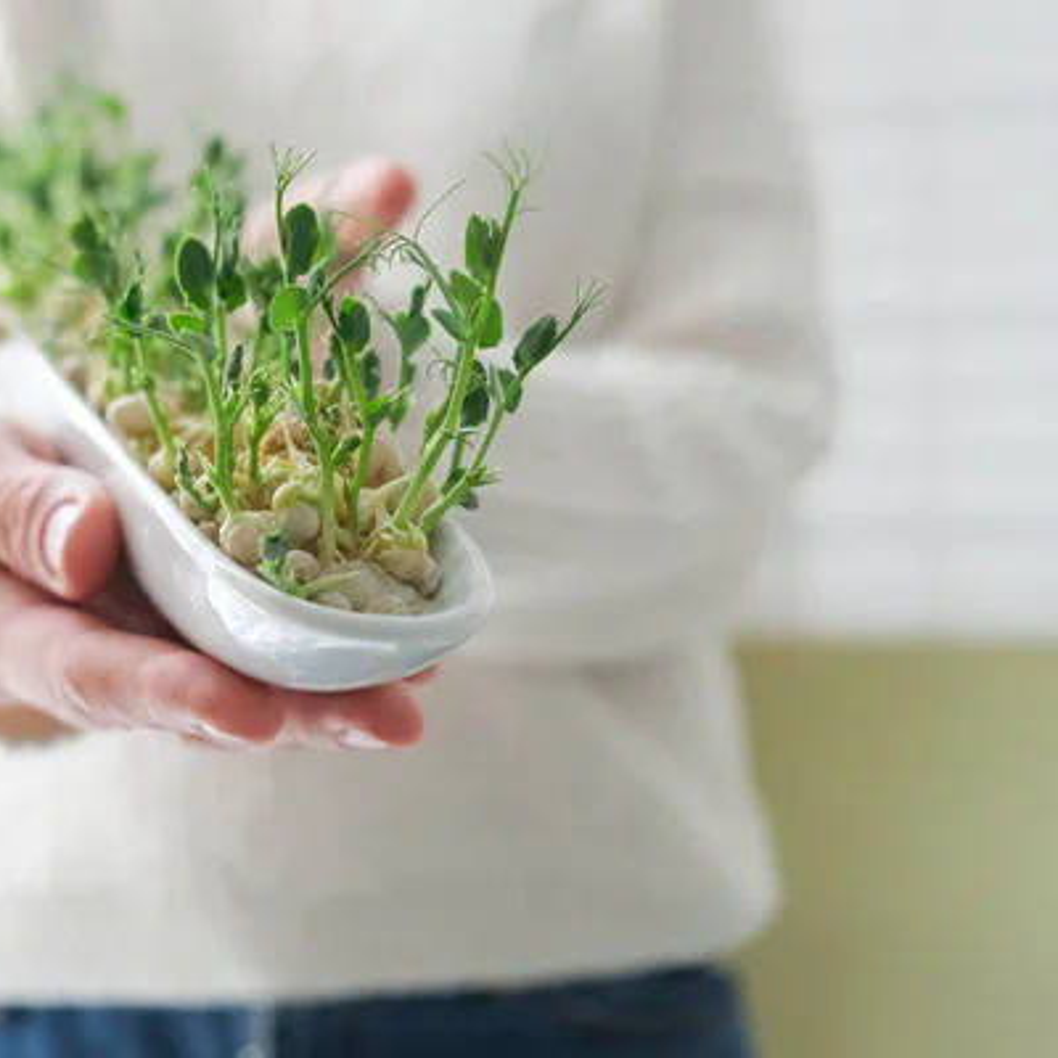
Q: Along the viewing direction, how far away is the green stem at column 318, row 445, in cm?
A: 63.5
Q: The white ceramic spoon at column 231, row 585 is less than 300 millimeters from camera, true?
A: No
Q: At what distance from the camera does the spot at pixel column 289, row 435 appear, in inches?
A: 25.8
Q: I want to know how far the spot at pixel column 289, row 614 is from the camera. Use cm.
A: 62.1
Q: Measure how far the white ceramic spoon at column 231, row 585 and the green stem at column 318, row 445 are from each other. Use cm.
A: 4.0
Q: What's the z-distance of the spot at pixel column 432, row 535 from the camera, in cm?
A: 64.4
